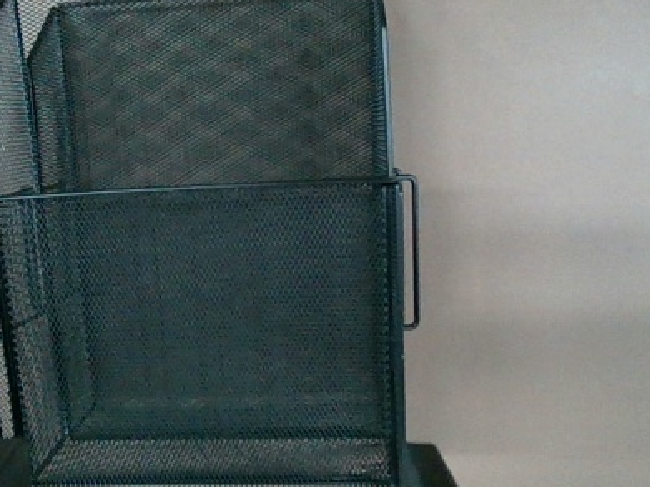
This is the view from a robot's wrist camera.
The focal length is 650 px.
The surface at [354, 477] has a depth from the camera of 0.41 metres.
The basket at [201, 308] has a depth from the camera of 0.51 metres.
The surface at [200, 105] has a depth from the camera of 0.49 metres.
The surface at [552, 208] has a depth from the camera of 0.50 metres.
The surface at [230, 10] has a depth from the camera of 0.47 metres.
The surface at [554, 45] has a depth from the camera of 0.48 metres.
